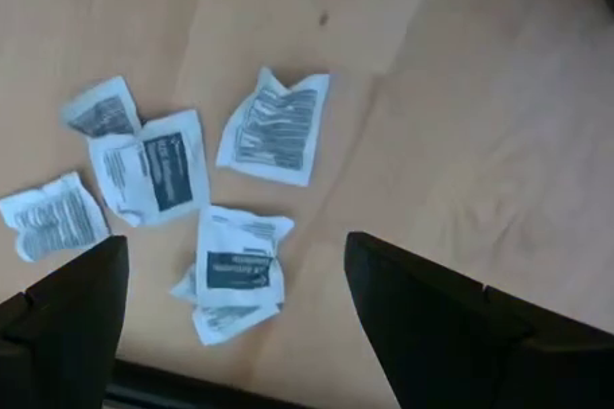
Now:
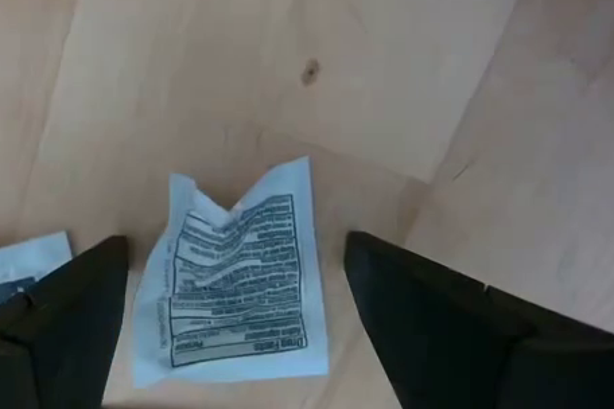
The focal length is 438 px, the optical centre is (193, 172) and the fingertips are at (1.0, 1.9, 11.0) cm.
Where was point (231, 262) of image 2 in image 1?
[277, 117]
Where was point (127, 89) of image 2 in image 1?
[229, 32]
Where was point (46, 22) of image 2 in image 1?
out of view
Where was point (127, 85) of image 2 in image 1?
[229, 30]
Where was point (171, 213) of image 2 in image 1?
[258, 85]
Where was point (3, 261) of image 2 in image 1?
[165, 124]
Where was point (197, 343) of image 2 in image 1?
[249, 153]
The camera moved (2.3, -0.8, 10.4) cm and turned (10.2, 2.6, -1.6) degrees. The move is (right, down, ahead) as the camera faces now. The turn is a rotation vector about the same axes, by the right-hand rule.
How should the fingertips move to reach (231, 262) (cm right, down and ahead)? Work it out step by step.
Match in image 1: (277, 117)
Lens distortion: small
With the camera's turn undone = (277, 117) rotated by (-10.2, -2.6, 1.6) degrees = (256, 197)
Disparity in y = 197 − 262 = -65 px
Pixels from centre = 197 − 172 = 25 px
Depth = (focal length × move down − pixels from centre × move ahead) ÷ disparity = (438 × (-0.8) − 25 × 10.4) ÷ (-65) = (-350.4 − 260) ÷ (-65) = -610.4 ÷ (-65) = 9.4 cm
Right of the camera = (x − centre x) × depth ÷ focal length = (231 − 193) × 9.4 ÷ 438 = 0.8 cm
Down from the camera = (y − centre y) × depth ÷ focal length = (262 − 172) × 9.4 ÷ 438 = 1.9 cm
From the fingertips = (right, down, depth) − fingertips = (0.8, 1.9, 9.4) − (1.0, 1.9, 11.0) = (-0.2, 0.0, -1.6) cm
Would the fingertips close on that exact spot? yes
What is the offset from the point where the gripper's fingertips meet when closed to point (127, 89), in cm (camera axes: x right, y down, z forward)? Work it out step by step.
Match in image 1: (229, 32)
Lens distortion: small
With the camera's turn undone = (229, 32) rotated by (-10.2, -2.6, 1.6) degrees = (211, 115)
Disparity in x = 211 − 127 = 84 px
Pixels from centre = 211 − 193 = 18 px
Depth = (focal length × move right − pixels from centre × move ahead) ÷ disparity = (438 × 2.3 − 18 × 10.4) ÷ 84 = (1007.4 − 187.2) ÷ 84 = 820.2 ÷ 84 = 9.8 cm
Right of the camera = (x − centre x) × depth ÷ focal length = (127 − 193) × 9.8 ÷ 438 = -1.5 cm
Down from the camera = (y − centre y) × depth ÷ focal length = (89 − 172) × 9.8 ÷ 438 = -1.9 cm
From the fingertips = (right, down, depth) − fingertips = (-1.5, -1.9, 9.8) − (1.0, 1.9, 11.0) = (-2.5, -3.8, -1.2) cm
Would the fingertips close on that exact spot? no
